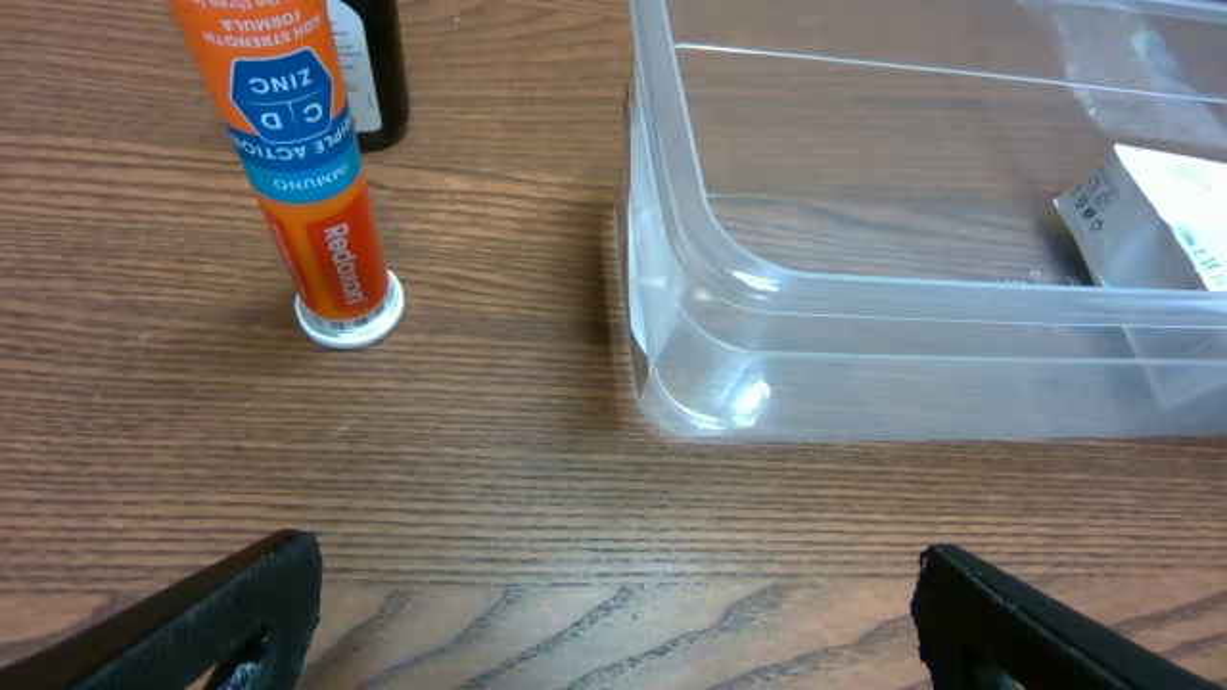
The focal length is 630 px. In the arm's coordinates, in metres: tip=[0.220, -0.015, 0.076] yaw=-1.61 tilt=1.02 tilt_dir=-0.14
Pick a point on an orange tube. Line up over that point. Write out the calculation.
Orange tube: at (261, 45)
Where the gripper would land: (558, 640)
Gap right in the image ~ -0.072 m
Gap up in the image ~ 0.089 m
Image right, in the arm's axes = (cos(yaw), sin(yaw)) = (cos(-1.61), sin(-1.61)) = (-0.039, -0.999)
Image up, in the arm's axes = (-sin(yaw), cos(yaw)) = (0.999, -0.039)
Move = gap right * image right + gap up * image up = -0.072 * (-0.039, -0.999) + 0.089 * (0.999, -0.039) = (0.092, 0.068) m
Goal = tip + move = (0.220, -0.015) + (0.092, 0.068) = (0.312, 0.053) m
Distance to move = sqrt(0.092**2 + 0.068**2) = 0.114 m
Lined up to begin with (within 0.02 m)? 0.114 >= 0.02, so no
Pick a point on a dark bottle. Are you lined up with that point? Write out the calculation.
Dark bottle: at (372, 54)
Where the gripper would land: (558, 640)
Gap right in the image ~ -0.079 m
Gap up in the image ~ 0.177 m
Image right, in the arm's axes = (cos(yaw), sin(yaw)) = (cos(-1.61), sin(-1.61)) = (-0.039, -0.999)
Image up, in the arm's axes = (-sin(yaw), cos(yaw)) = (0.999, -0.039)
Move = gap right * image right + gap up * image up = -0.079 * (-0.039, -0.999) + 0.177 * (0.999, -0.039) = (0.180, 0.072) m
Goal = tip + move = (0.220, -0.015) + (0.180, 0.072) = (0.400, 0.057) m
Distance to move = sqrt(0.180**2 + 0.072**2) = 0.194 m
Lined up (within 0.02 m)? 0.194 >= 0.02, so no
